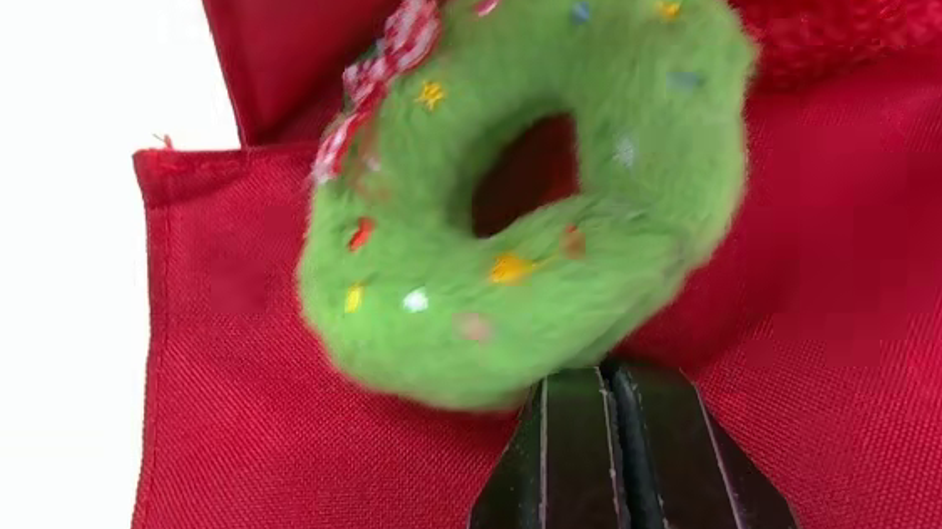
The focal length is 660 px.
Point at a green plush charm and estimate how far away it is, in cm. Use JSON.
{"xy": [604, 30], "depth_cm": 9.0}
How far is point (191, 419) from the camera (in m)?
0.104
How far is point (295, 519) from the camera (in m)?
0.095
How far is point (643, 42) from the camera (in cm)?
8.7
